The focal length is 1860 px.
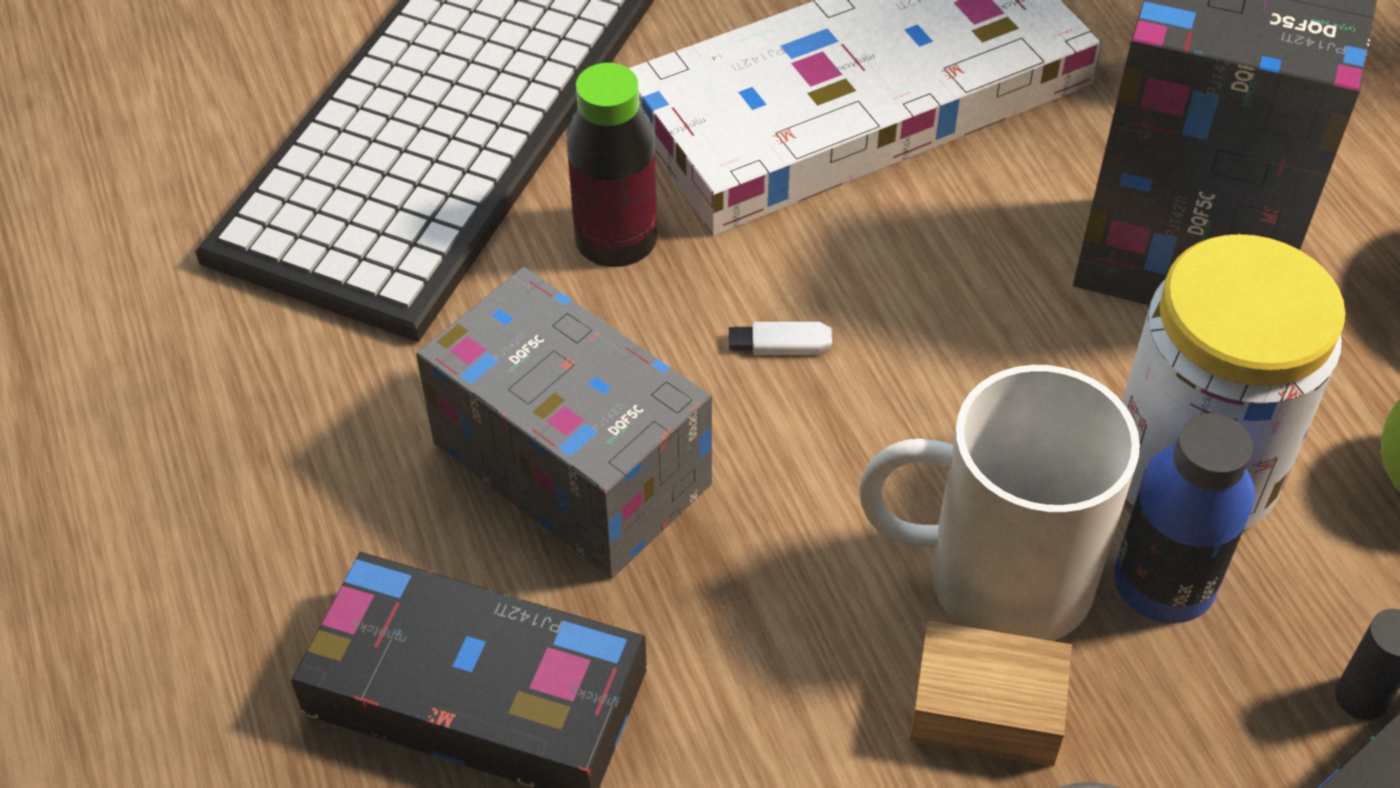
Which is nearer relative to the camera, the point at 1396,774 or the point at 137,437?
the point at 1396,774

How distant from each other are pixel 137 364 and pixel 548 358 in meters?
0.230

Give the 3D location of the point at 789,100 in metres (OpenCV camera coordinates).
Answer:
(0.048, -0.157, 0.994)

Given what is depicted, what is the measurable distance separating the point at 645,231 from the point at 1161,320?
0.919ft

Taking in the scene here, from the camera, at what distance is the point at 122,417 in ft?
2.975

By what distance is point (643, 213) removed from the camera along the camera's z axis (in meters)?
0.943

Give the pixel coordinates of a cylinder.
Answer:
[1372, 669]

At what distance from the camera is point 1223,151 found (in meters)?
0.854

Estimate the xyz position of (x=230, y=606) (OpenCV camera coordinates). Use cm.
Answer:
(-21.3, 9.6, 84.1)

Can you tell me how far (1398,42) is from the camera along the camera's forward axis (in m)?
1.069

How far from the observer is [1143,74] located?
2.742 ft

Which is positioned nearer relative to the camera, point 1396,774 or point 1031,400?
point 1396,774

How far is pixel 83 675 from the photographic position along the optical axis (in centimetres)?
82.0

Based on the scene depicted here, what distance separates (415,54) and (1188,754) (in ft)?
1.838

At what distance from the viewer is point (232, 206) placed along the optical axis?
38.34 inches

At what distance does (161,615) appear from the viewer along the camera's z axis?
0.838 meters

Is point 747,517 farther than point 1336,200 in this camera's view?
No

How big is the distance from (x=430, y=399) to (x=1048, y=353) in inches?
12.11
